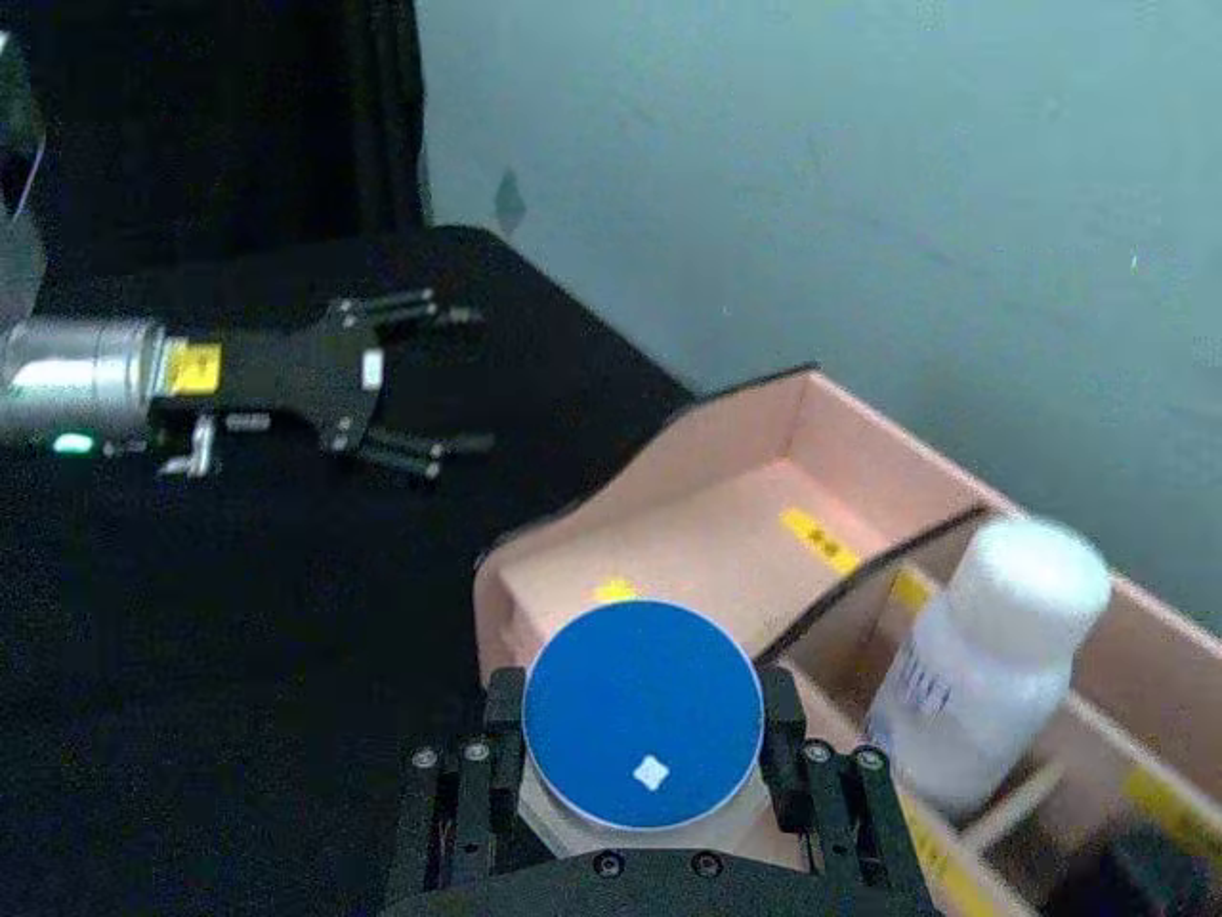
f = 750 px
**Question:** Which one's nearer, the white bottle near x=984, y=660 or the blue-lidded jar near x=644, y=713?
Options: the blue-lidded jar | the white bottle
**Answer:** the blue-lidded jar

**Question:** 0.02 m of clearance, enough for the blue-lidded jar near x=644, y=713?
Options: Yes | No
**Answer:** No

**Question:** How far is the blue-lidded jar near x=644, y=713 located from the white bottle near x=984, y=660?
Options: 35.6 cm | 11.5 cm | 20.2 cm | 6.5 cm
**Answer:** 11.5 cm

